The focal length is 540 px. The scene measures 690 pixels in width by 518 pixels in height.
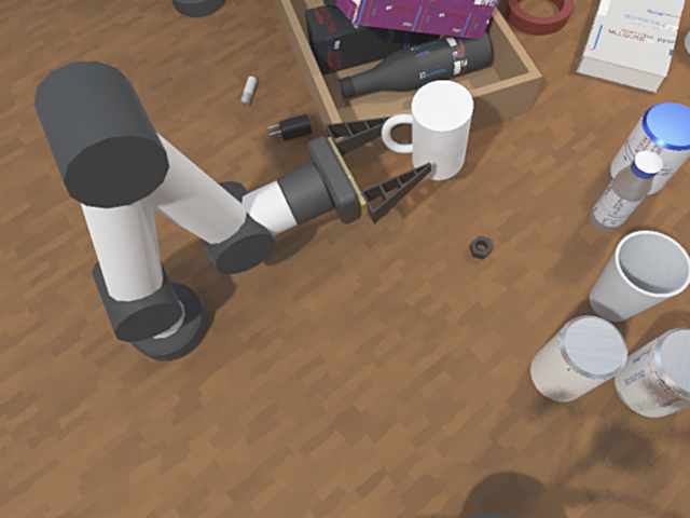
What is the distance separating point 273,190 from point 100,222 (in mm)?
207

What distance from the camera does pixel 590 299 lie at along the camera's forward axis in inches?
27.07

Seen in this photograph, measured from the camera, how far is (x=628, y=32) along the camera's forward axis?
83.8cm

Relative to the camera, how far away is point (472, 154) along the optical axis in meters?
0.795

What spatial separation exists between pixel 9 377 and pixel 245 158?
42.8 cm

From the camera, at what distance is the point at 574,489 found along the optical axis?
597 millimetres

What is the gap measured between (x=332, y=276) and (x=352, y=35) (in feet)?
1.230

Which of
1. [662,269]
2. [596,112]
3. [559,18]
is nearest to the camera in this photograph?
[662,269]

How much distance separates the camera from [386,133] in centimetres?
64.7

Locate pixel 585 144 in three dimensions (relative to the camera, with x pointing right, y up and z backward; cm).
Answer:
(35.3, 16.8, -79.3)

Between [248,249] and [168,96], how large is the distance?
0.405m

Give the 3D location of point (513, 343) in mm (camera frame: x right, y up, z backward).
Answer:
(209, -105, -671)

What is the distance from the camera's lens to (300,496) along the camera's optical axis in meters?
0.609

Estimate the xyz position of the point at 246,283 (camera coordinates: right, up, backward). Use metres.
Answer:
(-0.132, -0.032, -0.725)

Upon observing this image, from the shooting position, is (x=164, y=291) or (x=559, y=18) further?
(x=559, y=18)

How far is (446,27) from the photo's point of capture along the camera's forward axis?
769 millimetres

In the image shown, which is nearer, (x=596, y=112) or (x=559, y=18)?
(x=596, y=112)

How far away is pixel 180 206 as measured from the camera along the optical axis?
0.489 m

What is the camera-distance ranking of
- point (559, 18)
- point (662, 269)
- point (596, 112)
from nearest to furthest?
point (662, 269) → point (596, 112) → point (559, 18)

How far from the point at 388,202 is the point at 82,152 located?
1.106 feet

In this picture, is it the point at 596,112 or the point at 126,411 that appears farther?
the point at 596,112

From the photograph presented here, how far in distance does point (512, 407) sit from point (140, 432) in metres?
0.444

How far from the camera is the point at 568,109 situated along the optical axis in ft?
2.696
